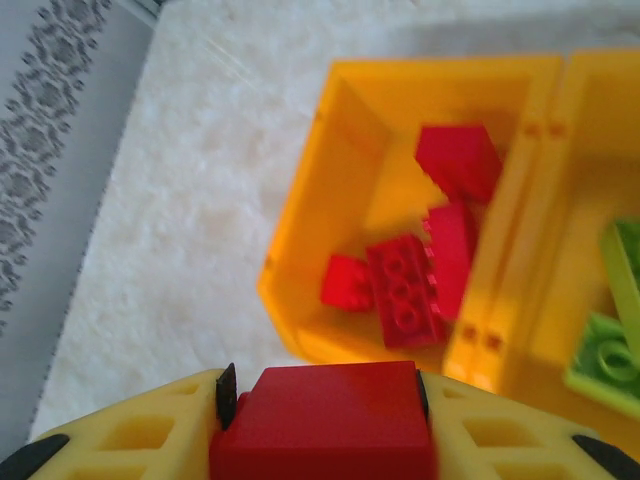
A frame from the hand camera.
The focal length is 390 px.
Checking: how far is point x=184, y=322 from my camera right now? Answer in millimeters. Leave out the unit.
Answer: 367
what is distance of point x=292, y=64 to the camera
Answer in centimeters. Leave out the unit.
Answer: 36.2
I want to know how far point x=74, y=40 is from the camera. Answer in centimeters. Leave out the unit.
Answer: 50.2
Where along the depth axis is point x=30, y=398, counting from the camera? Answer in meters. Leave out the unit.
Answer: 0.525
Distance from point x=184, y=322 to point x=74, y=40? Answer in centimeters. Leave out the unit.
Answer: 40.9
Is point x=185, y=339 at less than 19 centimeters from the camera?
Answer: Nope
